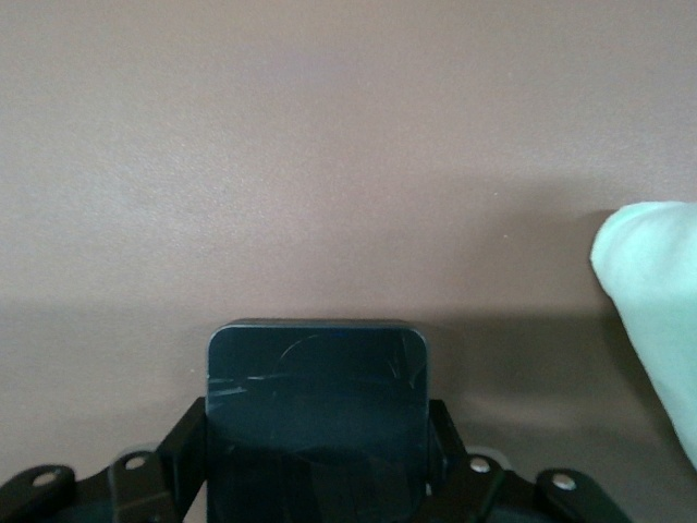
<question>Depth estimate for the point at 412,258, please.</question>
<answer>about 15.8 centimetres</answer>
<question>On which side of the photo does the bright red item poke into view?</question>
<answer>The item poking in at the right edge is pale mint green, not bright red.</answer>
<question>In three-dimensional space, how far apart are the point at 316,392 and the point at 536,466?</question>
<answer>about 9.0 centimetres</answer>
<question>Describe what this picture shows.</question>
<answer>A plain beige-grey surface is seen from above a black gripper with a dark, scuffed, rounded panel, and a pale, soft-looking item pokes in from one side.</answer>
